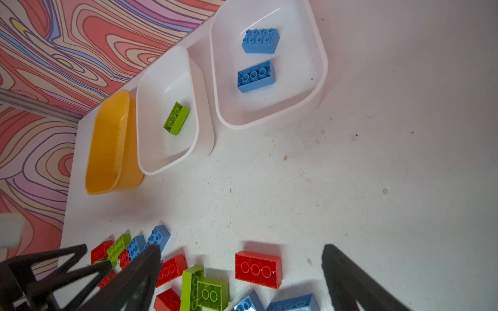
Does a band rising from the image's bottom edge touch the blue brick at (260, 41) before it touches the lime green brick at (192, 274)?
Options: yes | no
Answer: no
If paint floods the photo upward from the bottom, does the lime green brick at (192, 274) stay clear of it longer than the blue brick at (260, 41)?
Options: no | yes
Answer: no
